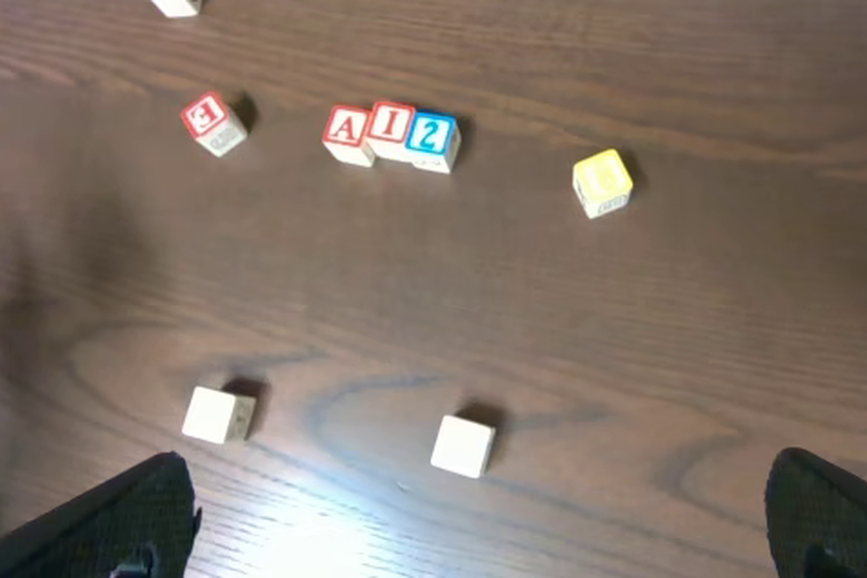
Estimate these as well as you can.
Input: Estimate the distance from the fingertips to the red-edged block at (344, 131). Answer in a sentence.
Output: The Euclidean distance from the gripper fingertips to the red-edged block at (344, 131) is 36.3 cm.
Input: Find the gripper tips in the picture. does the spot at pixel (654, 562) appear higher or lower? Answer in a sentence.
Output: The spot at pixel (654, 562) is lower in the picture.
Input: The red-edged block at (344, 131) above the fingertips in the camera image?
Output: Yes.
